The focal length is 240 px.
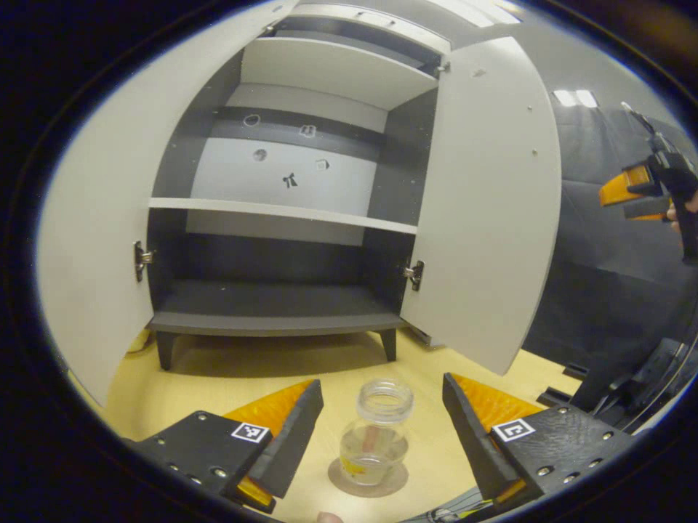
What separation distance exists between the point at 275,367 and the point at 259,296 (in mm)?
175

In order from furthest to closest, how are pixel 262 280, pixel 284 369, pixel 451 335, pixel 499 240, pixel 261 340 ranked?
pixel 262 280, pixel 261 340, pixel 284 369, pixel 451 335, pixel 499 240

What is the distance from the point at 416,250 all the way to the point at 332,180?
341 millimetres

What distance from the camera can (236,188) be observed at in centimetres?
52.3

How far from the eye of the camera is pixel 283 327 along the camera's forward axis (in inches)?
14.30

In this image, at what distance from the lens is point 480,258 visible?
0.968 feet

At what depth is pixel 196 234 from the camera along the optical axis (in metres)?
0.507

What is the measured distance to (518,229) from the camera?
239 millimetres

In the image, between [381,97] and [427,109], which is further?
[381,97]

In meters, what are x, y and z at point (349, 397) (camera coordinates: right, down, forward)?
(-0.007, 0.282, 0.358)

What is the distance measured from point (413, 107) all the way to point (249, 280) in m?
0.672

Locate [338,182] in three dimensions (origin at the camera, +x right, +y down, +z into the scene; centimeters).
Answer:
(-3.3, -24.8, 61.2)

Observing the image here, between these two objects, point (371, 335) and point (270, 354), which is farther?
point (371, 335)

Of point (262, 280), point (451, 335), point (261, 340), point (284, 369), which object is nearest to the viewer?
point (451, 335)

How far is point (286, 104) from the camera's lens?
0.496m

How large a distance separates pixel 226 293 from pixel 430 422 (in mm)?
495

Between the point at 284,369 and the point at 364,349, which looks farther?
the point at 364,349

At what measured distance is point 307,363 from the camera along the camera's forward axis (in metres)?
0.451

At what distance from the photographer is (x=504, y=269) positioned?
25.7 cm

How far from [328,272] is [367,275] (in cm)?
11.4

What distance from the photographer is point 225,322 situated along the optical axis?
338mm

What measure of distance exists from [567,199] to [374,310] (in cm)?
126.7

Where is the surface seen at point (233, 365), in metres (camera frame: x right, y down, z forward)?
(-0.244, 0.237, 0.393)
